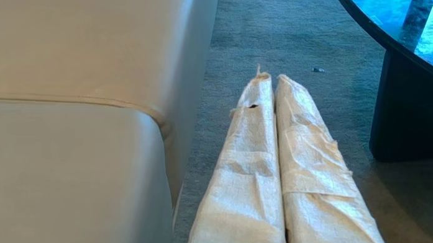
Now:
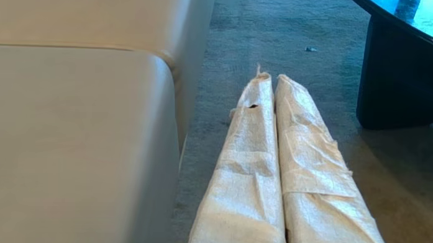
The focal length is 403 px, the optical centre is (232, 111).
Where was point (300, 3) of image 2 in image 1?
[307, 17]
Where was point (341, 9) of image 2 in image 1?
[351, 24]
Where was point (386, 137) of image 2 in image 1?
[401, 171]
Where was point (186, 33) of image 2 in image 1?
[179, 77]
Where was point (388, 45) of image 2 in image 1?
[406, 77]
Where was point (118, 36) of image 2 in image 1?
[99, 87]
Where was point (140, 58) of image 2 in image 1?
[123, 117]
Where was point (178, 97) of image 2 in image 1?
[170, 153]
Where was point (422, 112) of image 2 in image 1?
out of view
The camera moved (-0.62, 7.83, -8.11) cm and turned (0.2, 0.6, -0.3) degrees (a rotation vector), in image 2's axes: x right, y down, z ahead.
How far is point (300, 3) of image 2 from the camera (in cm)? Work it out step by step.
In image 1: (307, 17)
Lens distortion: small
Corrected for the turn = (307, 17) rotated by (-0.2, -0.6, 0.3) degrees = (303, 19)
Parallax in y = 19 - 3 = 16 px
Pixels from centre = 19 - 111 = -92 px
Depth = (focal length * move down - pixels from centre * move ahead) / parallax = (403 * 7.83 - (-92) * (-8.11)) / 16 = (3155.49 - 746.12) / 16 = 2409.37 / 16 = 150.6 cm
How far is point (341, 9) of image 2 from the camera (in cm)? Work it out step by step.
In image 1: (351, 24)
Lens distortion: small
Corrected for the turn = (351, 24) rotated by (-0.2, -0.6, 0.3) degrees = (347, 26)
Parallax in y = 26 - 9 = 17 px
Pixels from centre = 26 - 111 = -85 px
Depth = (focal length * move down - pixels from centre * move ahead) / parallax = (403 * 7.83 - (-85) * (-8.11)) / 17 = (3155.49 - 689.35) / 17 = 2466.14 / 17 = 145.1 cm
